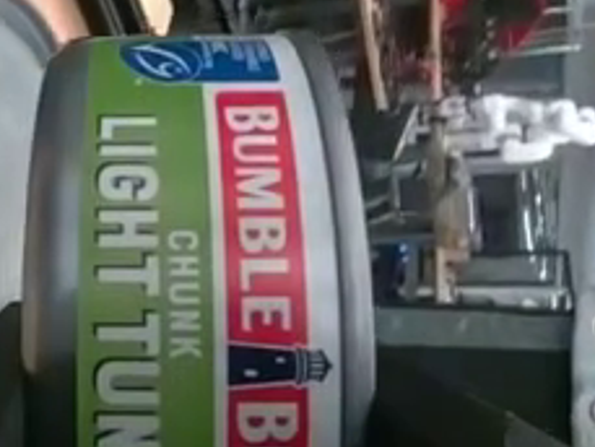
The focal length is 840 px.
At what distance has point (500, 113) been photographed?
3.52m

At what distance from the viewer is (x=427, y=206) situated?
390.9 cm

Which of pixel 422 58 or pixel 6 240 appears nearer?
pixel 6 240

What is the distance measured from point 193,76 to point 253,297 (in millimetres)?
27

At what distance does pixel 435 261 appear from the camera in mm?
4137

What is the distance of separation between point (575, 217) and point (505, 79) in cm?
90.5

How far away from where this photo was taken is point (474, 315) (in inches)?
57.13

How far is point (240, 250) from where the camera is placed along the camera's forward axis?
0.08 m

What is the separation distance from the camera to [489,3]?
12.761 feet

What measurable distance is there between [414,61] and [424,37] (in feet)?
0.34

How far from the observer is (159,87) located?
9.1 cm

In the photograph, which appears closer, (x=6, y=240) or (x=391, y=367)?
(x=391, y=367)

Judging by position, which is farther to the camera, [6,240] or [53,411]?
[6,240]

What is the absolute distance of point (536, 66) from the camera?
4.39 meters

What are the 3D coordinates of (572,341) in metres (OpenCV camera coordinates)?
(0.398, 0.177, 1.395)

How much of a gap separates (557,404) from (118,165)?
1357 mm

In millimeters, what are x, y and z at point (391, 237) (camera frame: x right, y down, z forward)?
(400, 64, 4075)

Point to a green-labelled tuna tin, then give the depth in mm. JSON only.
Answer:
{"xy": [206, 349], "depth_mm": 80}
